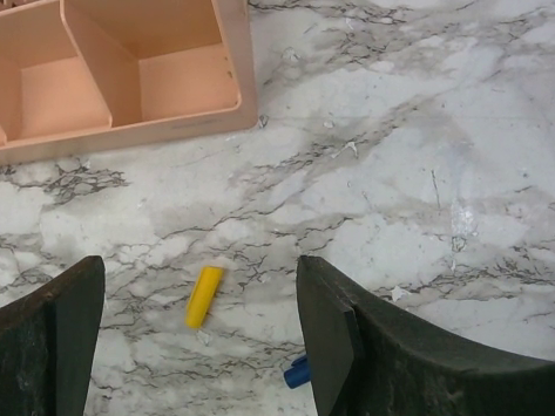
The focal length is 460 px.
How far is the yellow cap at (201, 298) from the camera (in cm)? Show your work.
Real span ≈ 4.2 cm
Edge pixels: (189, 327), (215, 266)
Apparent span = √((215 − 189)² + (327 − 266)²) = 66 px
Distance = focal length × real span ÷ apparent span = 460 × 4.2 ÷ 66 = 29.3 cm
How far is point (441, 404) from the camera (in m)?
0.055
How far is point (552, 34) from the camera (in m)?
0.252
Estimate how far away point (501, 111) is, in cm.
25.7
